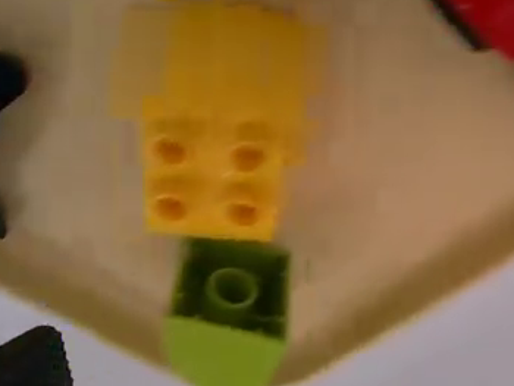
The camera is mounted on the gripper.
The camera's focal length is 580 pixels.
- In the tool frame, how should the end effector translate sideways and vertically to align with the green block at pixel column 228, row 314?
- 3.1 cm to the left and 3.4 cm down.
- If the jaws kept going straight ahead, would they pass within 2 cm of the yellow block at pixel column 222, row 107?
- No.
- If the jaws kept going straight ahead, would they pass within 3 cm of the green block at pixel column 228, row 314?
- No.
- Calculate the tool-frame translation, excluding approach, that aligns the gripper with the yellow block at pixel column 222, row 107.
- 2.6 cm to the left and 2.6 cm up.
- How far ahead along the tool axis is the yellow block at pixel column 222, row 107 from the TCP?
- 4.4 cm.
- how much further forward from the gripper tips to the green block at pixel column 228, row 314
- 4.7 cm.
